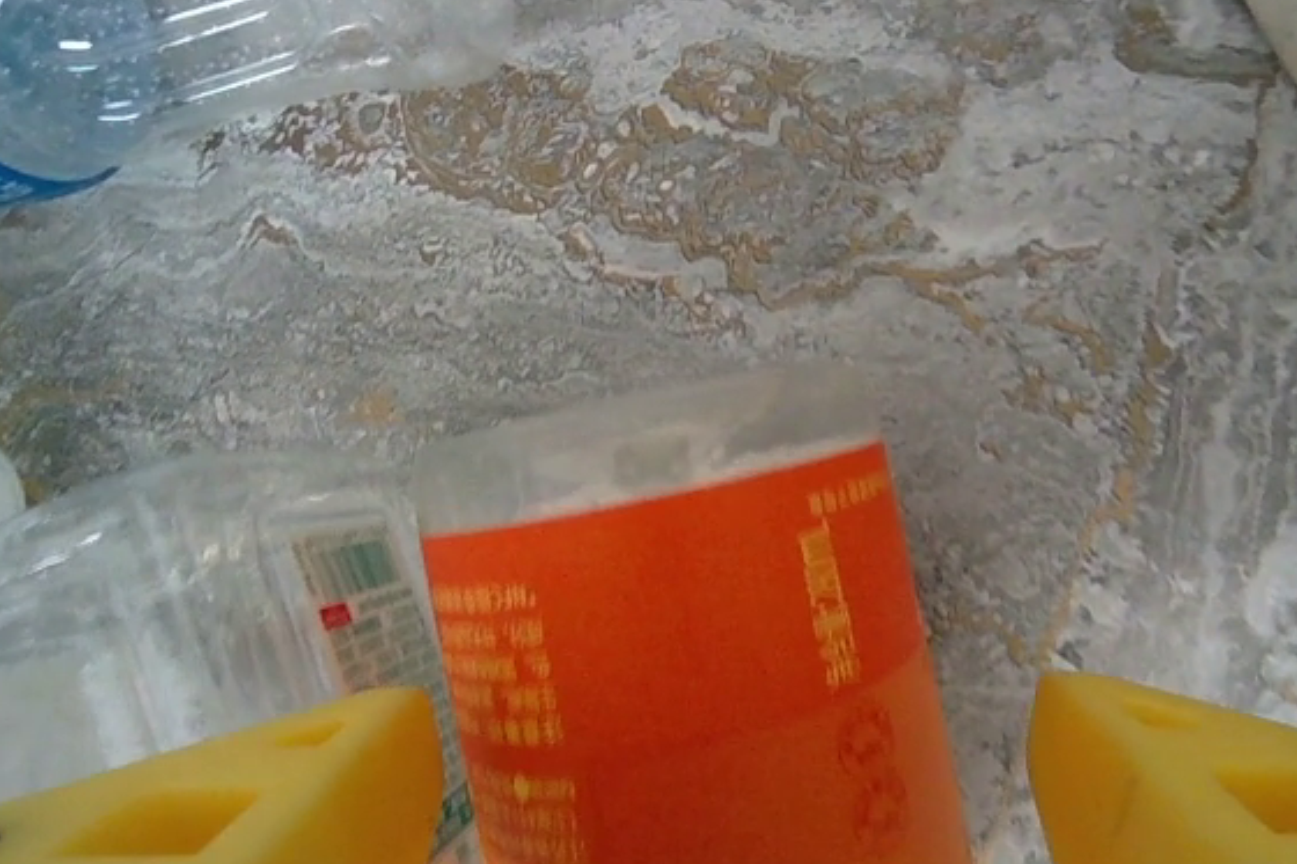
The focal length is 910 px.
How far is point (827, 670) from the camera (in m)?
0.089
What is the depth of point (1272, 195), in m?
0.141
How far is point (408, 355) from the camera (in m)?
0.158
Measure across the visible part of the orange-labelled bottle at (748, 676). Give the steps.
Physical size ≈ 5.1 cm
Opposite edges: (462, 734), (925, 641)
Size in the image = √((925 − 462)² + (734 − 641)²) = 472 px
